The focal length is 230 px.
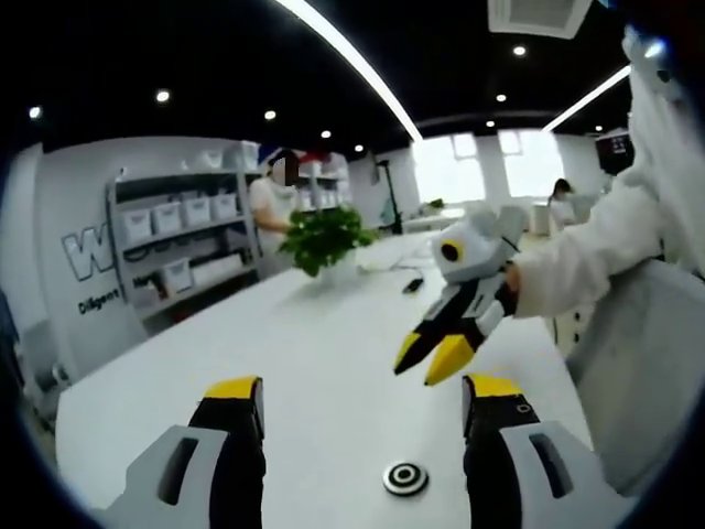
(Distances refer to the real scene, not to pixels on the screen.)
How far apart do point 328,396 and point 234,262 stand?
2534 millimetres

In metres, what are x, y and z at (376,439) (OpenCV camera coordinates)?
(0.021, 0.199, 0.226)

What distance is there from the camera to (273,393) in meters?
0.333

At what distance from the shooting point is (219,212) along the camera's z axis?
1.927 metres

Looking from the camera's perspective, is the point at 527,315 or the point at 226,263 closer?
the point at 527,315

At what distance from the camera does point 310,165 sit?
341.8 cm

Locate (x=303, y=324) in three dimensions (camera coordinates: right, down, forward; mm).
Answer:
(-145, 140, 591)

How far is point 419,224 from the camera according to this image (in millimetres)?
3403

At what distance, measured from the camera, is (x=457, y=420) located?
223mm

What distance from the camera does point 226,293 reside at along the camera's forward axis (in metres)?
2.526

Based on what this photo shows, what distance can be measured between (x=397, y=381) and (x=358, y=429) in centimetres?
10.2

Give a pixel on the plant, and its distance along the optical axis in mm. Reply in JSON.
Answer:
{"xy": [323, 237], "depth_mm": 766}

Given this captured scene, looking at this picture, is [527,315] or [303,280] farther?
[303,280]

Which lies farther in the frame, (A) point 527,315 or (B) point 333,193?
(B) point 333,193

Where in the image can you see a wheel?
(407,477)

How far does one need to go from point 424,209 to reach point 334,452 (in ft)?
14.213

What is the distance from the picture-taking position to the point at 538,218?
366.9 centimetres

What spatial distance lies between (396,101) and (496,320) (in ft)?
11.639

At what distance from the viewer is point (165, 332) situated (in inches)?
26.18
